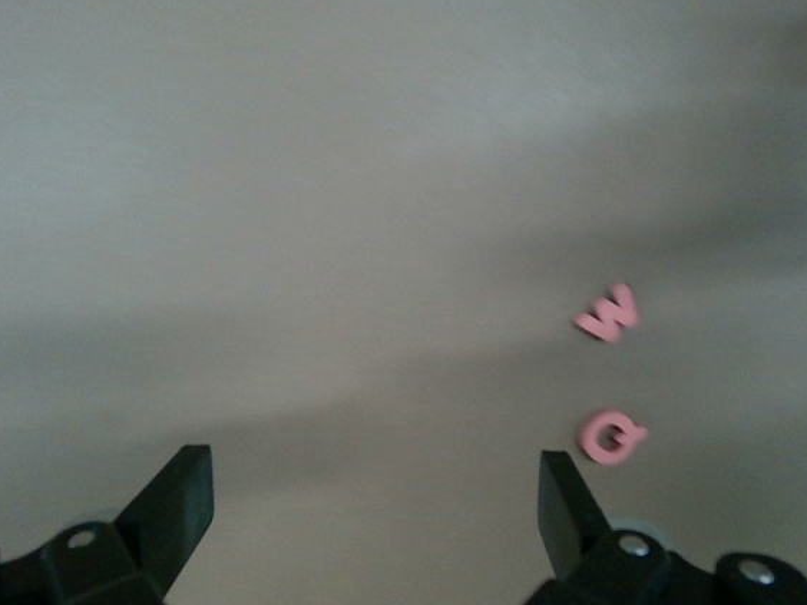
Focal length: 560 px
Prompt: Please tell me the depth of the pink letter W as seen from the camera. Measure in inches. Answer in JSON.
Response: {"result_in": 12.7}

